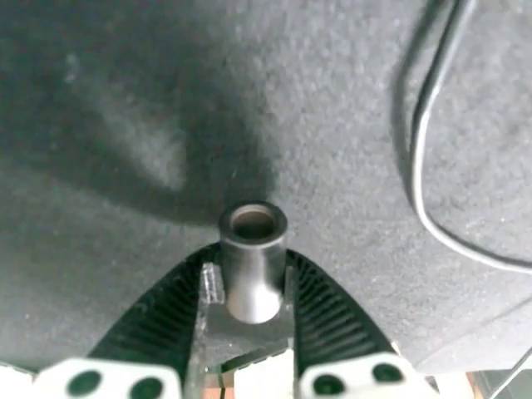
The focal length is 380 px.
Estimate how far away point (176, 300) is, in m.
0.100
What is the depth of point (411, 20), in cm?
8.5
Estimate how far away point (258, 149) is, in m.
0.112
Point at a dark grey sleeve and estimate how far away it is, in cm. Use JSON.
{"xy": [253, 250], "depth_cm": 10.3}
